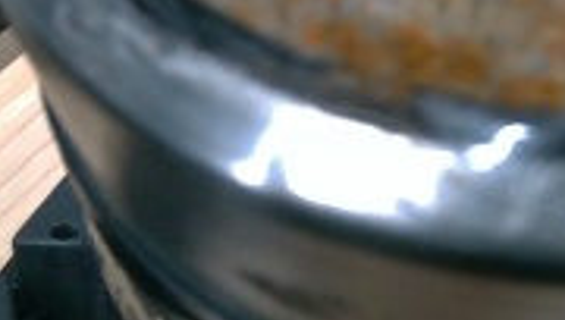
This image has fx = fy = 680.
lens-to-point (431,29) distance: 17 cm
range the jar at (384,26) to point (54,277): 12 cm
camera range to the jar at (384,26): 17 cm
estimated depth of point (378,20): 17 cm
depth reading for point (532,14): 17 cm
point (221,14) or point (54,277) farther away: point (221,14)
